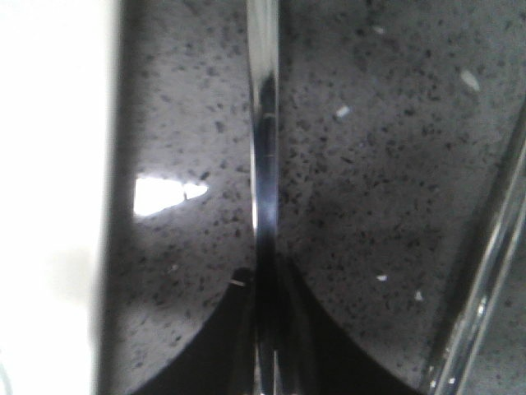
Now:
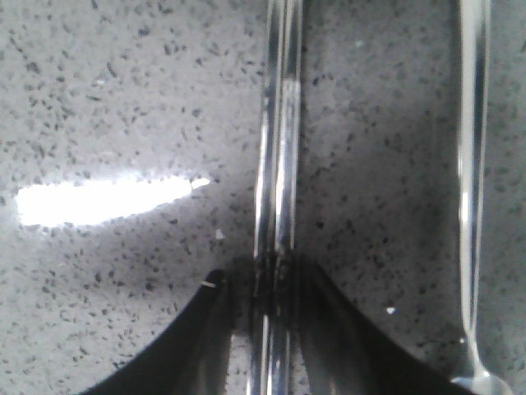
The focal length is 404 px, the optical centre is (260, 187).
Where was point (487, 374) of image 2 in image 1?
out of view
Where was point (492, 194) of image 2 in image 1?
out of view
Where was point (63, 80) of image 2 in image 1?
[327, 140]
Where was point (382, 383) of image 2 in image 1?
on the gripper
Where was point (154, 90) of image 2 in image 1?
[402, 163]
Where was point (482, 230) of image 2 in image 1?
out of view
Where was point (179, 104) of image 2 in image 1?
[421, 178]
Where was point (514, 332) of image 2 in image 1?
out of view
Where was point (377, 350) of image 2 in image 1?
on the gripper
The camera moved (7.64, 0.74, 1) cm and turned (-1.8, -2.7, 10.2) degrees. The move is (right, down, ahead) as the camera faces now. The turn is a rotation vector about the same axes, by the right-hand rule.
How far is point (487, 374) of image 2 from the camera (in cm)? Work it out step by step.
Match in image 1: out of view, so can't triangulate
Depth ≈ 13.3 cm
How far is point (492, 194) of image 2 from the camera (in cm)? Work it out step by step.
Match in image 1: out of view, so can't triangulate
Depth ≈ 12.0 cm
